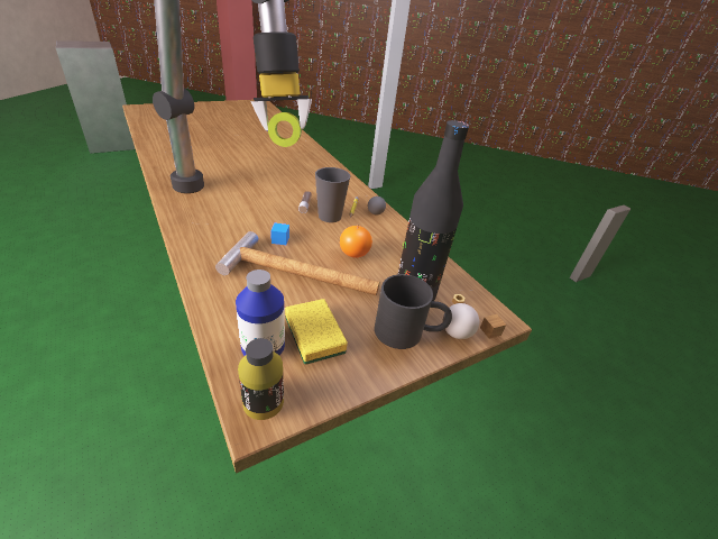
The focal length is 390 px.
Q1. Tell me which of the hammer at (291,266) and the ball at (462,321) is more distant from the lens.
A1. the hammer

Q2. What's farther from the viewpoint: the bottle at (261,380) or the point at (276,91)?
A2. The point at (276,91), by depth.

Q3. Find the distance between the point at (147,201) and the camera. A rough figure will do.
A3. Its depth is about 219 cm.

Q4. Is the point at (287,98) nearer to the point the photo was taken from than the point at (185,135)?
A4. yes

